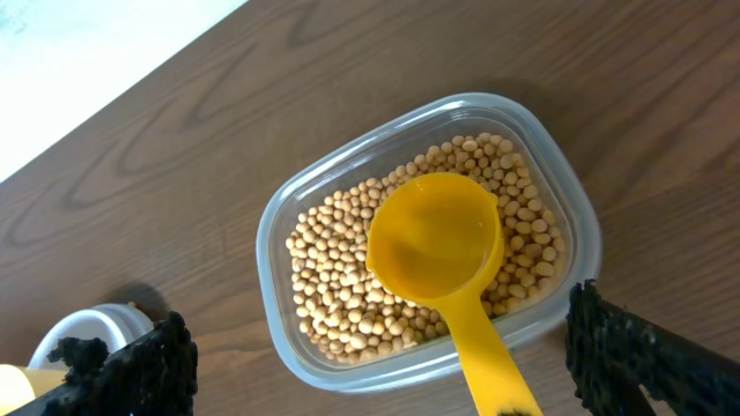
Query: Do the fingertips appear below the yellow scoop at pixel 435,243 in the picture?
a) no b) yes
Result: b)
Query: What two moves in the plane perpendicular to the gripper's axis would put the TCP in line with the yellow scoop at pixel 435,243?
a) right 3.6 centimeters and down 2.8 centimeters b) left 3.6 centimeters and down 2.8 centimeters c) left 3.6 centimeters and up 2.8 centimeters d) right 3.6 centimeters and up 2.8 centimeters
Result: a)
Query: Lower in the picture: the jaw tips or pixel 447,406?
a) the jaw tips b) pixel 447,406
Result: b)
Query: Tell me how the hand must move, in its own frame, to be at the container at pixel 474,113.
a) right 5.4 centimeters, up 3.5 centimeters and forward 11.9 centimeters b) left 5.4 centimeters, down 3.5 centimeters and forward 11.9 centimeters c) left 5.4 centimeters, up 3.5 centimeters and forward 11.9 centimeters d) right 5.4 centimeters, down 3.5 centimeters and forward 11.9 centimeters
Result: a)
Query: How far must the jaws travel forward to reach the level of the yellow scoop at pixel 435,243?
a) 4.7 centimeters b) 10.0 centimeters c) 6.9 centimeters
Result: b)
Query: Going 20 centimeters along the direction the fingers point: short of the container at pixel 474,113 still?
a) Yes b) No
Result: b)
